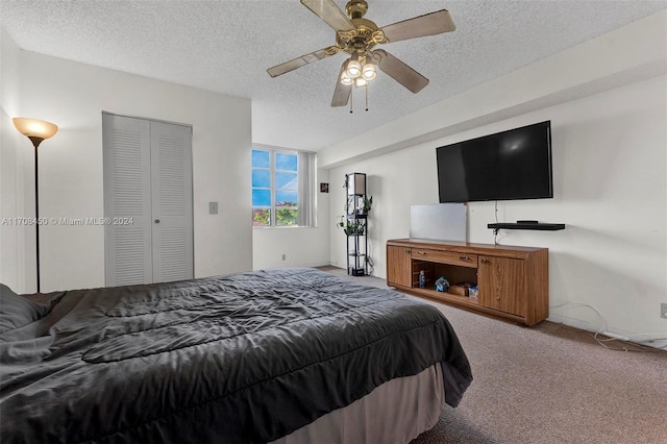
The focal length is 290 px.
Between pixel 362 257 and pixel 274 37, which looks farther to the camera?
pixel 362 257

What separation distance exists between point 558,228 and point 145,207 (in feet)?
13.6

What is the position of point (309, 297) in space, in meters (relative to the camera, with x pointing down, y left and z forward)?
(0.44, 0.14, 1.69)

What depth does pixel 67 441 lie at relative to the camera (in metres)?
0.71

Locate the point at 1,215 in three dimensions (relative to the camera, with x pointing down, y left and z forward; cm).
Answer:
(-5, 243, 213)

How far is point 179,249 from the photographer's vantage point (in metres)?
3.29

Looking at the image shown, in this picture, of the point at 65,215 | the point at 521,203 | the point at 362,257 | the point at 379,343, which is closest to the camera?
the point at 379,343

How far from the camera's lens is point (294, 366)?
3.48 feet

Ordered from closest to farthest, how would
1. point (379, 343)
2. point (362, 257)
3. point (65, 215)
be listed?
point (379, 343)
point (65, 215)
point (362, 257)

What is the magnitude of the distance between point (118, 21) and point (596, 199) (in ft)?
14.0

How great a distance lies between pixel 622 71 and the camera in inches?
90.4

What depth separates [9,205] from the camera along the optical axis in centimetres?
229

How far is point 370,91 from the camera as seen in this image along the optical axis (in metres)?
3.32

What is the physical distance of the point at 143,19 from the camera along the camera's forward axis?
2.15 m

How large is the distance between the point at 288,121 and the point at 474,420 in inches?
159

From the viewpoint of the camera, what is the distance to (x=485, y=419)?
63.1 inches

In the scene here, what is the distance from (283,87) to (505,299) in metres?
3.23

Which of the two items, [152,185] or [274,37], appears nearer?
[274,37]

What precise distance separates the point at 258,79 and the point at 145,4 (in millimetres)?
1183

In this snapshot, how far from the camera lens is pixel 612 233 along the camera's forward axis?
2615mm

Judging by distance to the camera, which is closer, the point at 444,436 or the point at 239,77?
the point at 444,436

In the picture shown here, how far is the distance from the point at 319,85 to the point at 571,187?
108 inches

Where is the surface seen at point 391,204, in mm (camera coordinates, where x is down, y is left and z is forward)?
(-293, -985, 4969)
